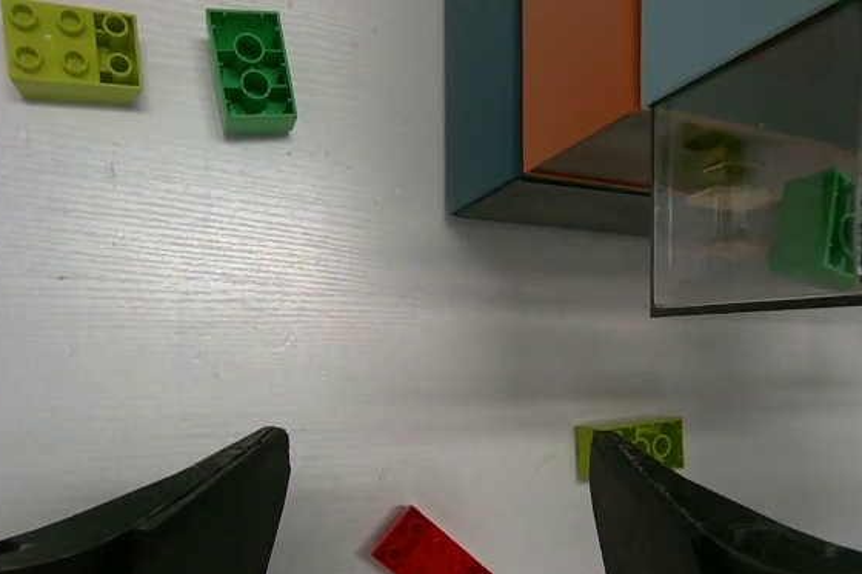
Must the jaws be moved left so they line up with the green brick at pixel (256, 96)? Yes.
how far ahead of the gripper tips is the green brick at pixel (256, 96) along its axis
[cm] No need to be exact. Roughly 19 cm.
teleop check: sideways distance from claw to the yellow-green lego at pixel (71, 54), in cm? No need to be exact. Left by 15 cm.
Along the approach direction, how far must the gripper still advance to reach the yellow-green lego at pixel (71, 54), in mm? Roughly 172 mm.
